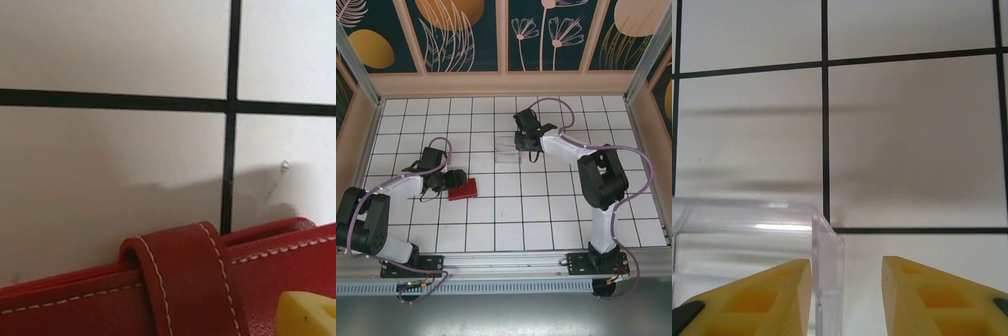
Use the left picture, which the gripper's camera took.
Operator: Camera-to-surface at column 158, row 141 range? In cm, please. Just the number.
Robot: 11.6
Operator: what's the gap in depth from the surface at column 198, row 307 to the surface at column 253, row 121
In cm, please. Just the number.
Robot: 3.3
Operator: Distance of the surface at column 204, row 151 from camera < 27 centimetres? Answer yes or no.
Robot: Yes.
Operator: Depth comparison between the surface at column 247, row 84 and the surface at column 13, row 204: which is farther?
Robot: surface at column 247, row 84
